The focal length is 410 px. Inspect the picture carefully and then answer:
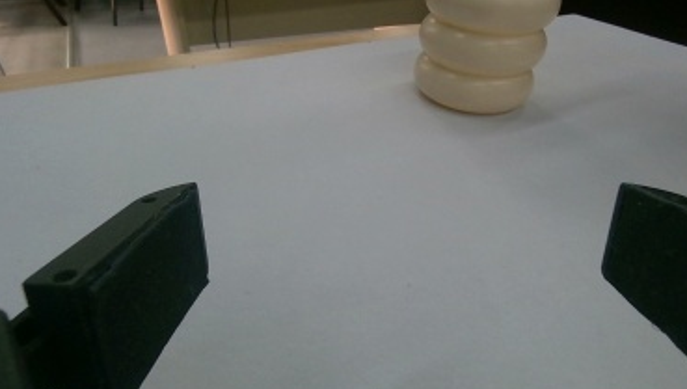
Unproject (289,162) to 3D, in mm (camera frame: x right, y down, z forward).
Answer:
(-35, -21, 269)

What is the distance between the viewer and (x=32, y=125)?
0.29 metres

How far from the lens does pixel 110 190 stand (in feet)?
0.78

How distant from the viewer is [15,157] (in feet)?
0.86

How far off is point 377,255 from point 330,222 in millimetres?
35

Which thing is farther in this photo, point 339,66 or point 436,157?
point 339,66

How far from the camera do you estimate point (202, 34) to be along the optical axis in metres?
1.46

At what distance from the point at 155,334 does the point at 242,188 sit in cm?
17.8

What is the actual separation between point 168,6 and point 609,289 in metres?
1.69

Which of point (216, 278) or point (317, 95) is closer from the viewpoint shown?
point (216, 278)

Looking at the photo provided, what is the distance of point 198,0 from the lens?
1394mm

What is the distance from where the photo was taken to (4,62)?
215.1cm

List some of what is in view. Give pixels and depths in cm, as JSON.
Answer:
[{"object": "cup", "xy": [486, 43], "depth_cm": 29.5}]

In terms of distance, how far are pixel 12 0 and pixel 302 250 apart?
13.195ft

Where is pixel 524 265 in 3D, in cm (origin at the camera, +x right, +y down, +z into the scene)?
(9.2, 3.6, 20.3)

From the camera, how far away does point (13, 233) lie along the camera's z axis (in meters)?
0.21

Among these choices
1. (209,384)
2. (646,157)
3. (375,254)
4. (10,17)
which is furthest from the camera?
(10,17)

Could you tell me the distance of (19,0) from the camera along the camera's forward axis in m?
3.07
